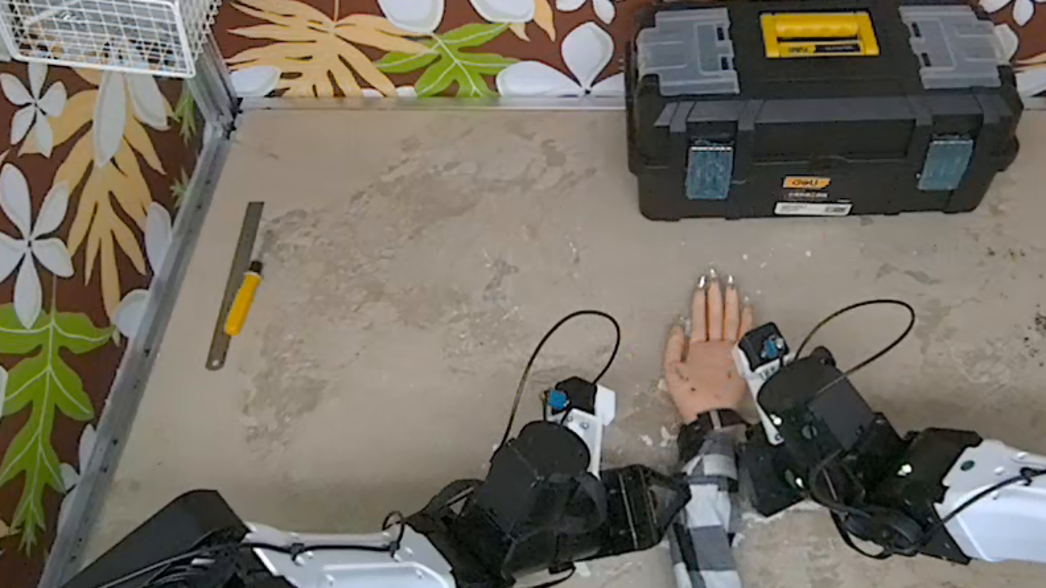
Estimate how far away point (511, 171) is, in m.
1.18
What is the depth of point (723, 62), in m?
1.02
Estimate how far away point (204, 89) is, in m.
1.22
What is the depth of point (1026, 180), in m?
1.16
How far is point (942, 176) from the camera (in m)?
1.04
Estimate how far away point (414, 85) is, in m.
1.27
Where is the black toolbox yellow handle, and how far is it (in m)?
(736, 106), 0.985 m
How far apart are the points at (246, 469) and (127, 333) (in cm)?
25.7
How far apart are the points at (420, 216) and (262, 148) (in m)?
0.24
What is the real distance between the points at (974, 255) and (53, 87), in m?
0.96
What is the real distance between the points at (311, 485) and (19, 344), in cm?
28.5
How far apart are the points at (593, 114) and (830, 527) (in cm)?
58.5
